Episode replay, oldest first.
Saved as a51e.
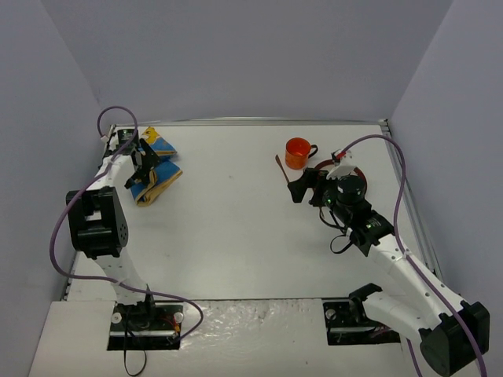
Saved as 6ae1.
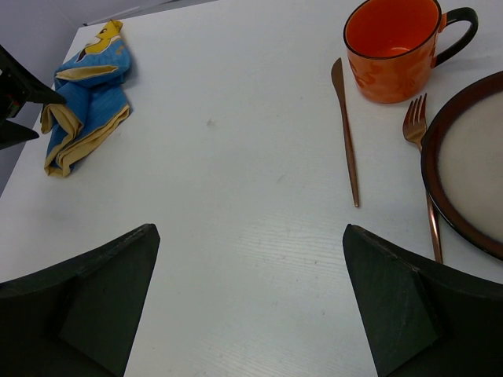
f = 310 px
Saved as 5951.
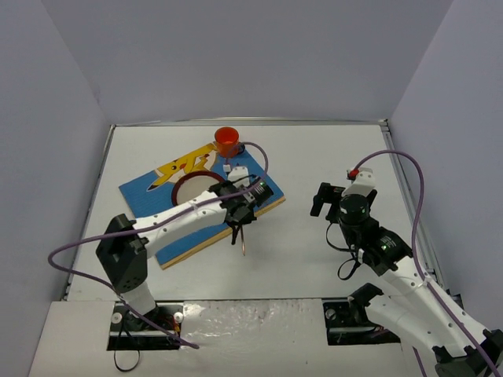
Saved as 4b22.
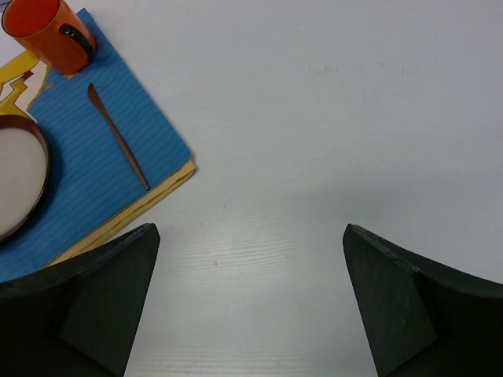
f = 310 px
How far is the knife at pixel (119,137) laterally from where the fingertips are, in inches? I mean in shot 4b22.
left 7.0
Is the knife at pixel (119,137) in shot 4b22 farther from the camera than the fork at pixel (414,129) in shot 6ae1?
Yes.
